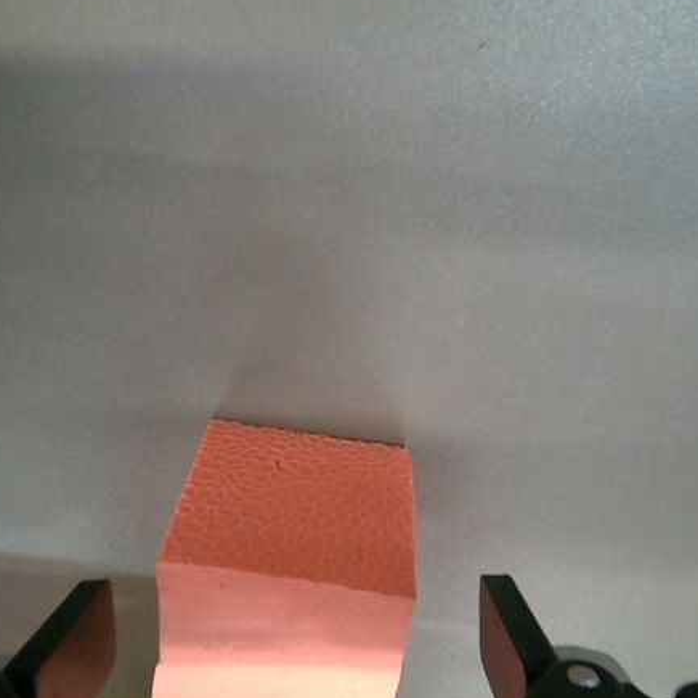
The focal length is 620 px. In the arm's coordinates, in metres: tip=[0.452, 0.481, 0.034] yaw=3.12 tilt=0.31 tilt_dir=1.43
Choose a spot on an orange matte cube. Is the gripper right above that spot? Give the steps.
Orange matte cube: pixel (288, 575)
Spot straight below the gripper: (298, 588)
Offset right in the image ~ 0.001 m
Offset up in the image ~ 0.026 m
Image right, in the arm's axes = (cos(yaw), sin(yaw)) = (cos(3.12), sin(3.12)) = (-1.000, 0.022)
Image up, in the arm's axes = (-sin(yaw), cos(yaw)) = (-0.022, -1.000)
Move = offset right * image right + offset up * image up = 0.001 * (-1.000, 0.022) + 0.026 * (-0.022, -1.000) = (-0.002, -0.026) m
Target = tip + move = (0.452, 0.481) + (-0.002, -0.026) = (0.450, 0.455) m
Length of the move = sqrt((-0.002)**2 + (-0.026)**2) = 0.026 m
Lined up (within 0.02 m)? 0.026 >= 0.02, so no
